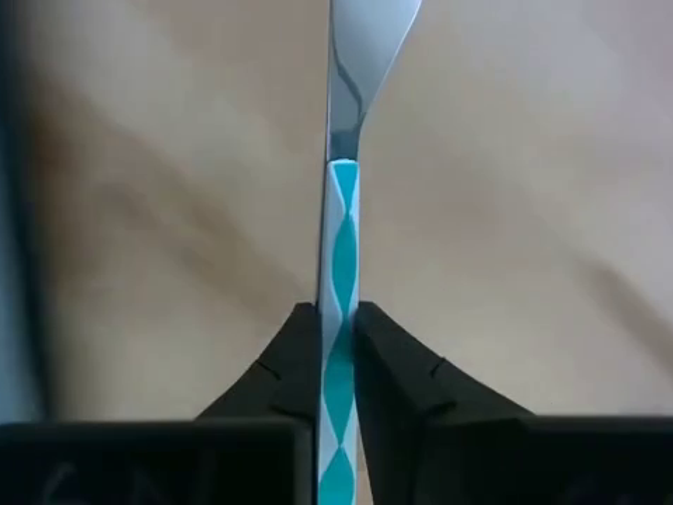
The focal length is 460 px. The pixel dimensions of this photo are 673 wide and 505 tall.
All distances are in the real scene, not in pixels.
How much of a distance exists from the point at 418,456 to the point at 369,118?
11.2 cm

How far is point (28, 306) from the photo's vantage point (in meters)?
0.151

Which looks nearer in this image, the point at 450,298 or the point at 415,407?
the point at 415,407

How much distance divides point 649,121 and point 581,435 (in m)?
0.156

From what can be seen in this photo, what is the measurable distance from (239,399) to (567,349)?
5.82 inches

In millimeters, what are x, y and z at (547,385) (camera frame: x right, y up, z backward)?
(78, -49, -176)

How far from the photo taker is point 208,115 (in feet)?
0.467

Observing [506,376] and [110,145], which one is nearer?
[110,145]

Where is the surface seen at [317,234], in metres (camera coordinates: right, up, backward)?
(-0.007, 0.006, -0.151)

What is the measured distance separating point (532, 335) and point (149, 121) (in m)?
0.152

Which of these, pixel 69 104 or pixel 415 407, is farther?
pixel 69 104

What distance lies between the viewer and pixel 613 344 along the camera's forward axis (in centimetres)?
17.4

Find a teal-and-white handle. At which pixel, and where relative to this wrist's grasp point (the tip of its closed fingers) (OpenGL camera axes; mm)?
(340, 211), offset (-2, 27, 9)

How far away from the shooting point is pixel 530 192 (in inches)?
6.21

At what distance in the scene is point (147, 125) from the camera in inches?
5.56

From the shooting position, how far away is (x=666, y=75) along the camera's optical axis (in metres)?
0.153

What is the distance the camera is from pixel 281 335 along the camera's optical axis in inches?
3.40

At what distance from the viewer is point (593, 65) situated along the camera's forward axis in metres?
0.150
